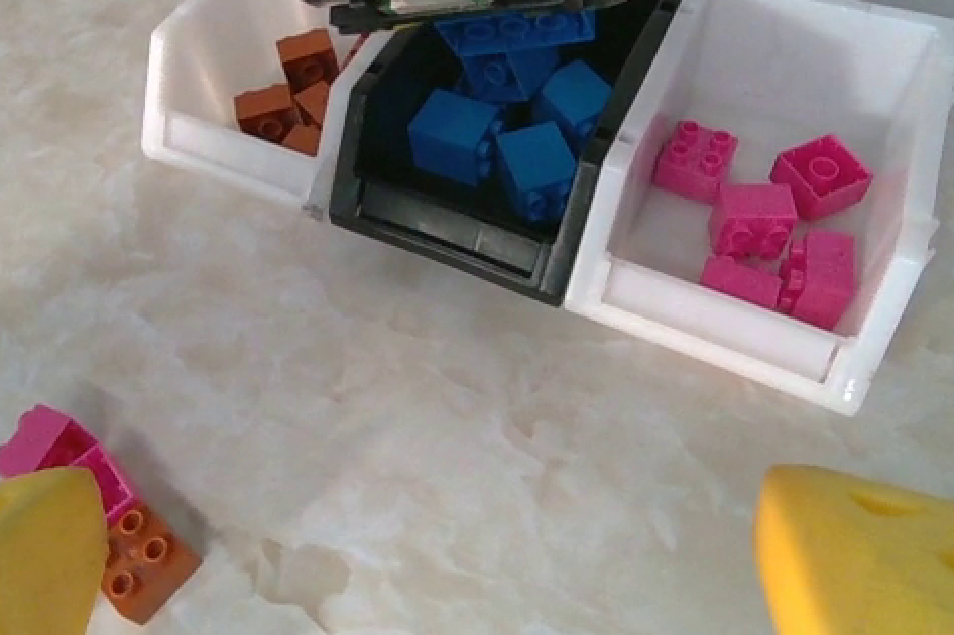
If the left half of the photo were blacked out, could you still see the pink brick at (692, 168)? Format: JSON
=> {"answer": "yes"}
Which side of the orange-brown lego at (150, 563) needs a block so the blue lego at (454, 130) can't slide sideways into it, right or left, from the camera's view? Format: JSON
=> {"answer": "right"}
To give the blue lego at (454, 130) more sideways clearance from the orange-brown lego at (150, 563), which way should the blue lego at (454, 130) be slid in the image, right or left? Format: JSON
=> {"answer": "right"}
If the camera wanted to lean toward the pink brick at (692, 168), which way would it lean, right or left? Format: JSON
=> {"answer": "right"}
